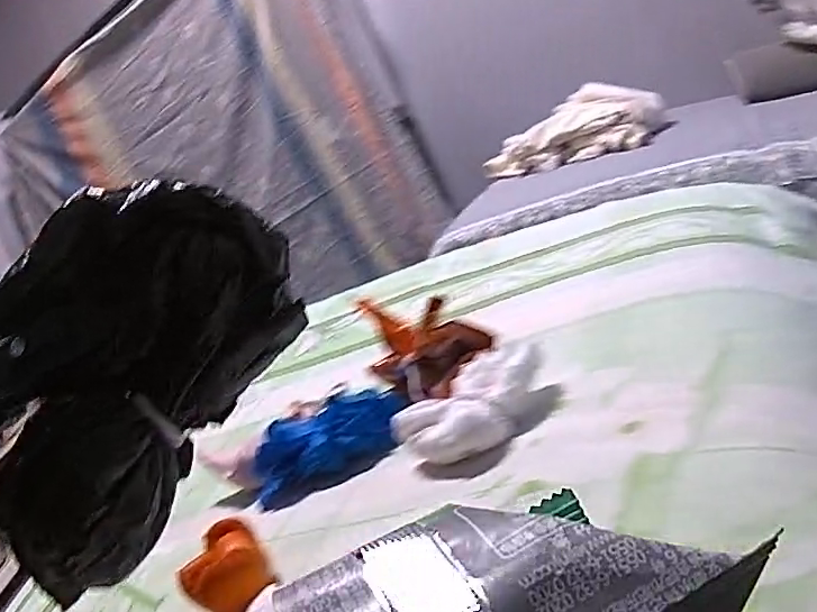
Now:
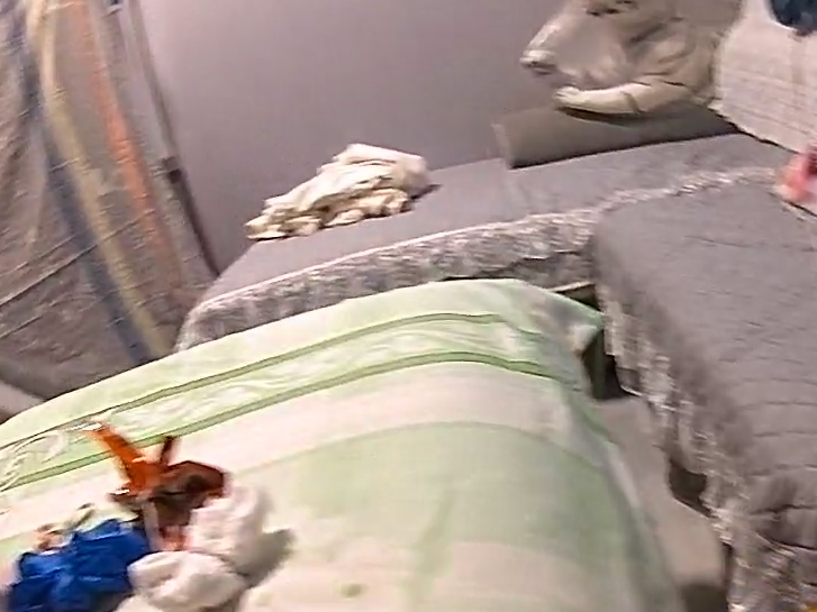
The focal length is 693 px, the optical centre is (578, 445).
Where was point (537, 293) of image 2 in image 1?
[792, 198]
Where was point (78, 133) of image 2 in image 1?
[302, 85]
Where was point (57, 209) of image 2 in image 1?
[288, 157]
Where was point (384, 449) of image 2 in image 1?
[657, 313]
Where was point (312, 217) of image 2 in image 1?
[552, 153]
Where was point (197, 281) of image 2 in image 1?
[437, 220]
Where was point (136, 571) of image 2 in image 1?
[398, 421]
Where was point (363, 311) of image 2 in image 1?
[624, 209]
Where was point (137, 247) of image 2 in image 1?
[375, 189]
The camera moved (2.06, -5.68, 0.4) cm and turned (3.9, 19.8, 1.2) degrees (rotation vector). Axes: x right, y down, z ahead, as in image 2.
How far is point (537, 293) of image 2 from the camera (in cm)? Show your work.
Match in image 1: (792, 198)
Lens distortion: too large to triangulate
Depth by eye ≈ 74.6 cm
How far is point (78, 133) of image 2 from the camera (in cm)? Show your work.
Match in image 1: (302, 85)
Lens distortion: too large to triangulate
Depth by eye ≈ 142.1 cm
